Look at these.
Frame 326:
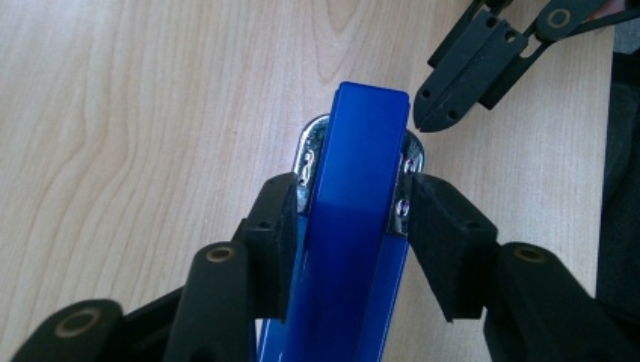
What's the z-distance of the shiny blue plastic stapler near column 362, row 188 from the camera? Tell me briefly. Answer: Somewhere near 95 millimeters.
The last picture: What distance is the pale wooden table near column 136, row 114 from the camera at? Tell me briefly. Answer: It's about 167 millimeters away.
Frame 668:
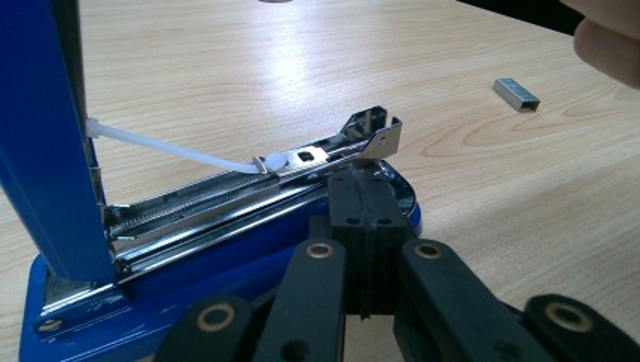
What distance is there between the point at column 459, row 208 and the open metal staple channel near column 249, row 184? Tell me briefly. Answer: I'd say 98 millimeters.
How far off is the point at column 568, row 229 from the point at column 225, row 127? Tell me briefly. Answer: Just about 177 millimeters.
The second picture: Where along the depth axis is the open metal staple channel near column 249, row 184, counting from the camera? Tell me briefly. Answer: That's 93 millimeters.
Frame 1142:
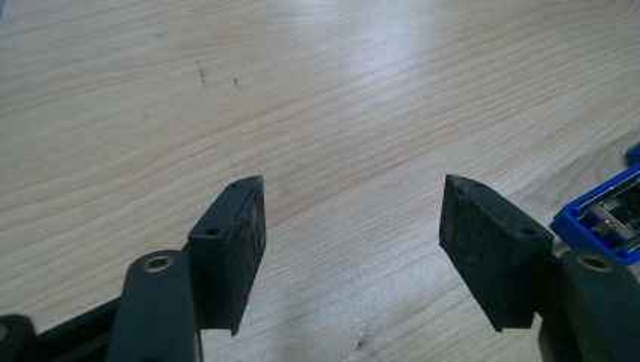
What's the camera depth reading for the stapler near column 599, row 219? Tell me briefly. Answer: The camera is 111 millimeters from the stapler near column 599, row 219.
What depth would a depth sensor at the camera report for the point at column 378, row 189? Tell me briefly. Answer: Maybe 170 millimeters.
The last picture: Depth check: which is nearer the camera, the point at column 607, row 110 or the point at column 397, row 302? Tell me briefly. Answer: Should be the point at column 397, row 302.
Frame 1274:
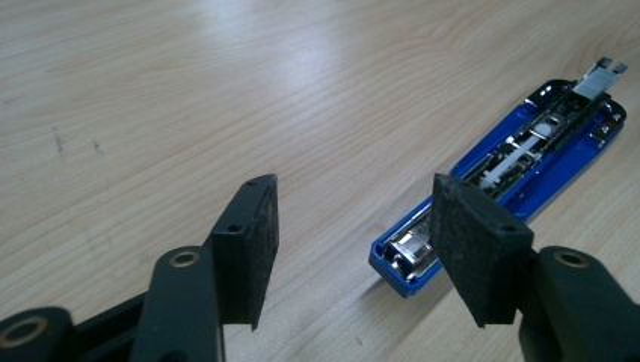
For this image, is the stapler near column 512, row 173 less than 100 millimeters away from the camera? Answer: No.
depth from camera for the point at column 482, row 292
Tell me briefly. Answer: 75 millimeters from the camera.
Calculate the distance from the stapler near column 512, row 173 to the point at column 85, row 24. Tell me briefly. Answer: Roughly 399 millimeters in a straight line.
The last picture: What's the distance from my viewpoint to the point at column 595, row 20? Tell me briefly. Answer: Approximately 320 millimeters.
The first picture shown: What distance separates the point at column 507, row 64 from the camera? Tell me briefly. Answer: Somewhere near 98 millimeters.
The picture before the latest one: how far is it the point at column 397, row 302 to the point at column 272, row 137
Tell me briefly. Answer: It's about 114 millimeters.
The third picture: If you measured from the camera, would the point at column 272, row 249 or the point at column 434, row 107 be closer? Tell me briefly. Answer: The point at column 272, row 249 is nearer the lens.
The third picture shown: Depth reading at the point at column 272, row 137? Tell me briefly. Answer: Roughly 195 millimeters from the viewpoint.
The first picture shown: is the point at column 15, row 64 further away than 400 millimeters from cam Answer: No.
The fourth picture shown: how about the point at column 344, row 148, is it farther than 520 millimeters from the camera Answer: No.
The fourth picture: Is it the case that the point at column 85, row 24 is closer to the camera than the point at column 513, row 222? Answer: No.
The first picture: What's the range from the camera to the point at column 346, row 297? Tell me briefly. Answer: Depth: 96 millimeters.
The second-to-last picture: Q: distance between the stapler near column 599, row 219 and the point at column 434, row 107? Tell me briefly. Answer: My estimate is 111 millimeters.
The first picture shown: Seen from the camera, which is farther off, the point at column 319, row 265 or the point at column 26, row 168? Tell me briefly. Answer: Looks like the point at column 26, row 168.
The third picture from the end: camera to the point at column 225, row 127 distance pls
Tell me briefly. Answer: Approximately 192 millimeters.
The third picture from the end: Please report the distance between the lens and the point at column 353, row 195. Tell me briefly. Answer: Roughly 90 millimeters.
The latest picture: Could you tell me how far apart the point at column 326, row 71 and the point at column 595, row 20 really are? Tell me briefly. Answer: I get 278 millimeters.
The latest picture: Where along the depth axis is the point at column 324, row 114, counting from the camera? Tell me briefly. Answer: 240 millimeters from the camera.
